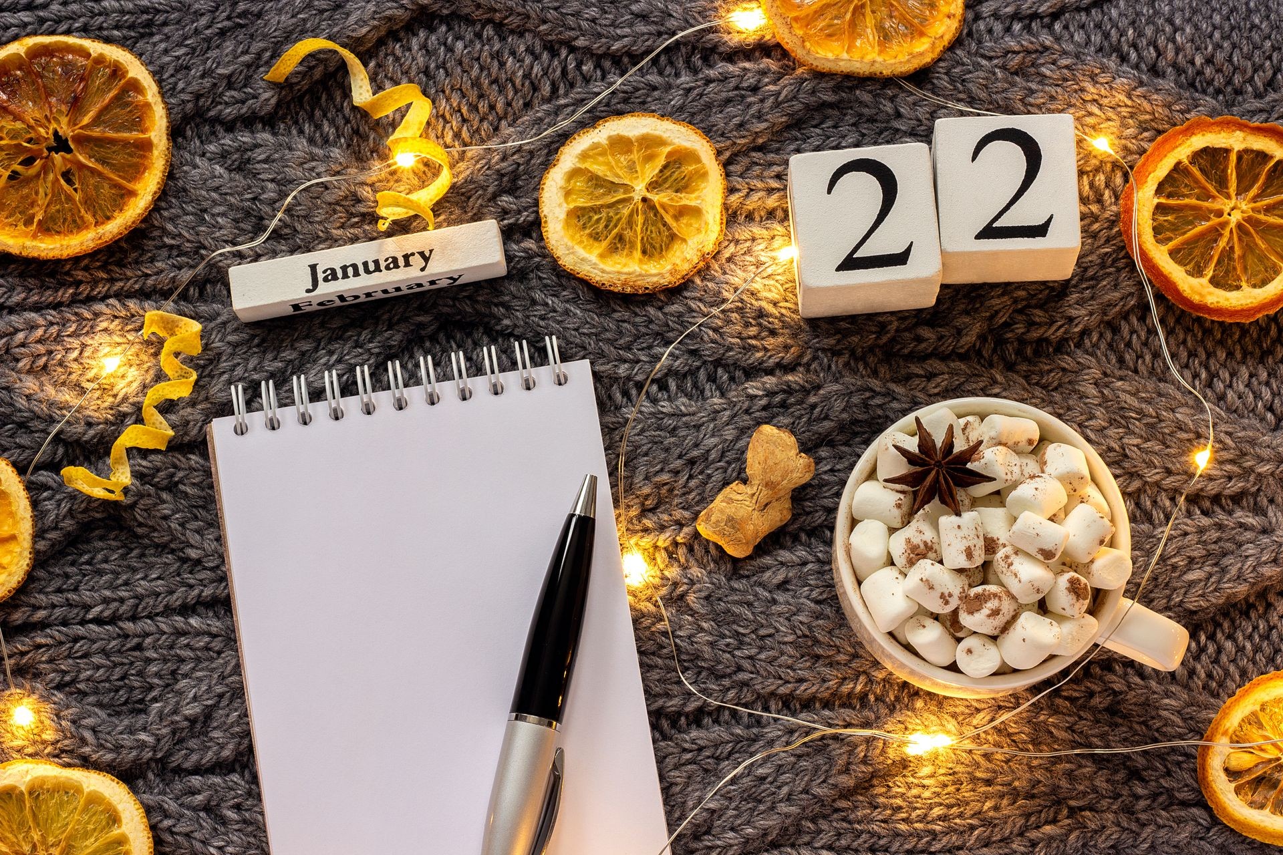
> Estimate how far from the lens the white cube with number 2 located at (865, 230) is.
38.6 centimetres.
> Is the breadth of the white ceramic mug located at (1107, 608) smaller than 20 centimetres?
Yes.
> Any idea how wide the dried orange slice located at (634, 203) is?
5.9 centimetres.
> How wide does the hand have to open to take the white cube with number 2 located at (865, 230)?
4.5 centimetres.
> If you measured the wooden month block located at (369, 270) with a tape, what would you get along its longest side?
8.9 centimetres.
